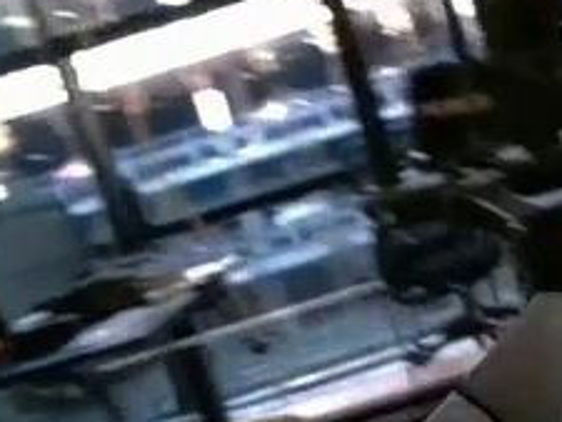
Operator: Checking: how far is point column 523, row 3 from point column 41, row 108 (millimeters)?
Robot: 3162 millimeters.
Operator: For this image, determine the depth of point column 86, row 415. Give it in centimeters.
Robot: 356.1 centimeters.
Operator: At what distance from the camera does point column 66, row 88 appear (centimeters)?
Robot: 349.0 centimeters.
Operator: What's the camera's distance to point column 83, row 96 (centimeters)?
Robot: 348.9 centimeters.
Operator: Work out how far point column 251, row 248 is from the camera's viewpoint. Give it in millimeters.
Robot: 3451 millimeters.
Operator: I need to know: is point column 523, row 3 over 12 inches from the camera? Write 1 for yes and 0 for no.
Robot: 1
